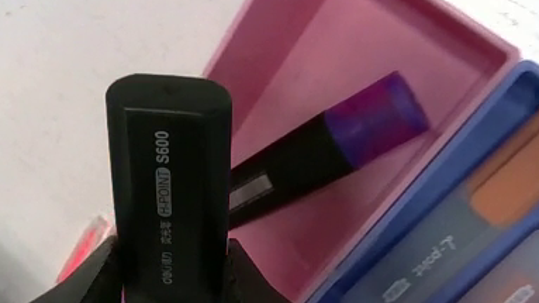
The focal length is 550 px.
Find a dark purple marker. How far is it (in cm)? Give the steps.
Pixel: (331, 140)
Edges: (303, 126), (334, 181)
Size in pixels = √((334 − 303)² + (181 − 126)²) = 63 px
Physical size ≈ 2.6 cm
Depth = focal length × physical size ÷ size in pixels = 550 × 2.6 ÷ 63 = 22.7 cm
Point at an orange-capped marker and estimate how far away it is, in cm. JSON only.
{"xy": [514, 174], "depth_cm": 19.2}
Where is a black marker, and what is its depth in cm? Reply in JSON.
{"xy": [165, 167], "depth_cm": 12.0}
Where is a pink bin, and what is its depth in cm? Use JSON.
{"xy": [352, 13], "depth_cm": 22.2}
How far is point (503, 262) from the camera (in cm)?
20.9
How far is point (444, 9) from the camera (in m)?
0.147
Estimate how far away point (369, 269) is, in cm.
23.7
